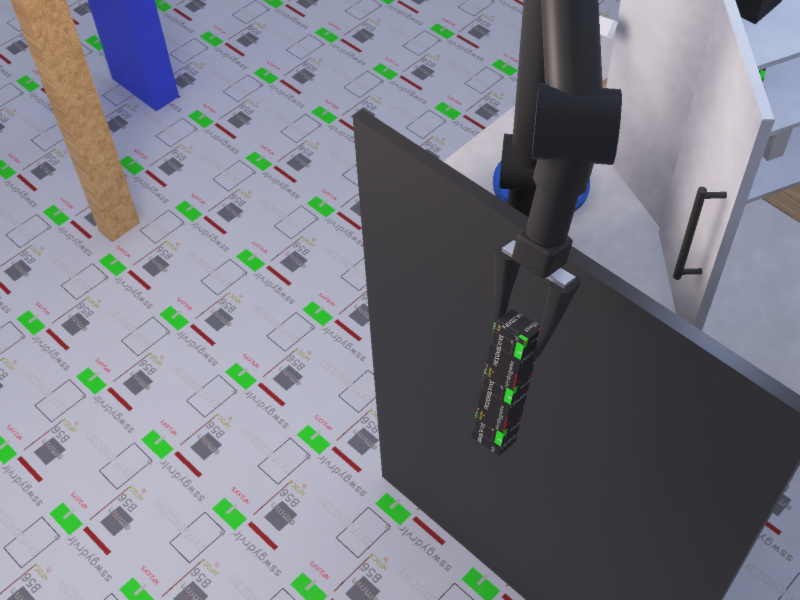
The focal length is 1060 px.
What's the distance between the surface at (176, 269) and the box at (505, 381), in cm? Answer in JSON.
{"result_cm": 160}
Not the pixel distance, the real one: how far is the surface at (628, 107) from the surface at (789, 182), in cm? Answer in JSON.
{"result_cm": 30}
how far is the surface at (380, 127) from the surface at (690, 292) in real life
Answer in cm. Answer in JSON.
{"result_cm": 48}
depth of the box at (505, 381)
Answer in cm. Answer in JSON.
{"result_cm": 128}
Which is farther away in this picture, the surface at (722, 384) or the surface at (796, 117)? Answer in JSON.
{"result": "surface at (796, 117)"}
